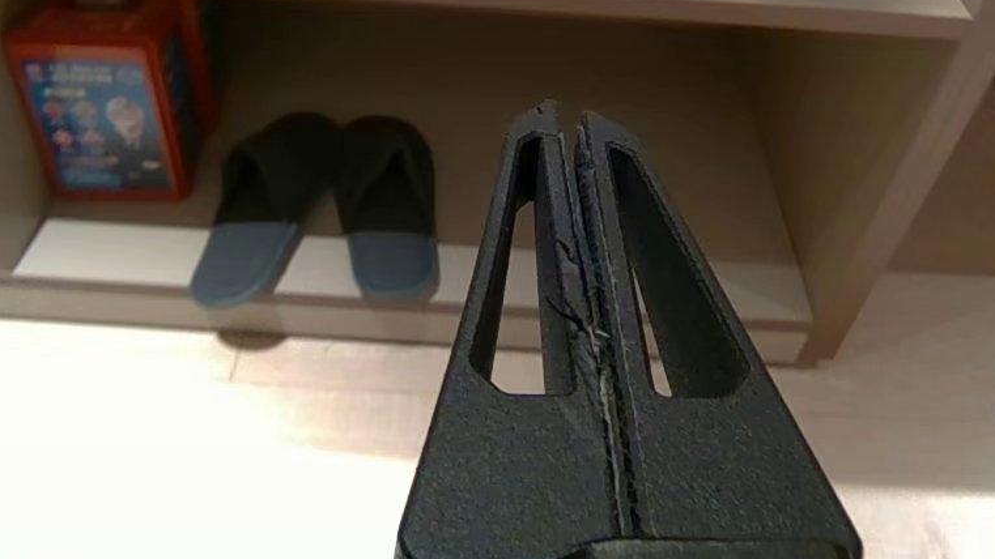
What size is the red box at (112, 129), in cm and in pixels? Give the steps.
Real span: about 19.8 cm
Edge pixels: (88, 9), (126, 198)
Apparent span = sqrt((126 - 88)^2 + (198 - 9)^2) = 193 px
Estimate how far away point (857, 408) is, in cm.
83.7
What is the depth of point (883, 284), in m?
0.951
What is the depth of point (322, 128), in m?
0.948
